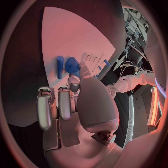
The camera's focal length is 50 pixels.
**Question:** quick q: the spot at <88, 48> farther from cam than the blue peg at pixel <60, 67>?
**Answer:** Yes

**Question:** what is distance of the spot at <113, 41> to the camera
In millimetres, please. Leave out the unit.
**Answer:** 175

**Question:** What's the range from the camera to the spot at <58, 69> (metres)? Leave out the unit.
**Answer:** 0.093

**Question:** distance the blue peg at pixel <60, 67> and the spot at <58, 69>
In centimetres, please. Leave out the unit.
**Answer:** 0.6

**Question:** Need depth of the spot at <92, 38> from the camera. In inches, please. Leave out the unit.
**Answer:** 4.1

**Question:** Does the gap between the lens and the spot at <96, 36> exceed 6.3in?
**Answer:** No

